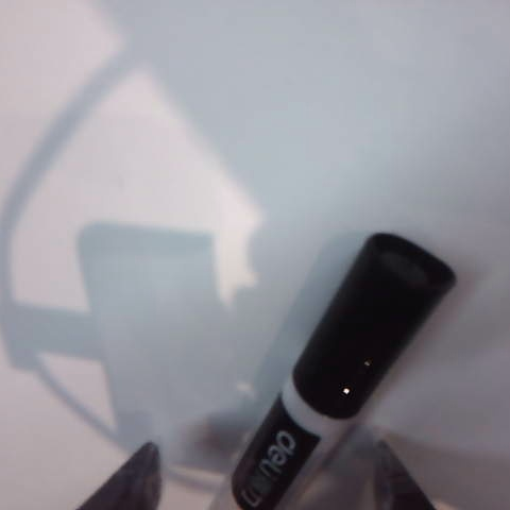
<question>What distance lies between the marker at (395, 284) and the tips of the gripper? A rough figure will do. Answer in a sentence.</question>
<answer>The gap between the jaw tips and the marker at (395, 284) is about 4 centimeters.</answer>
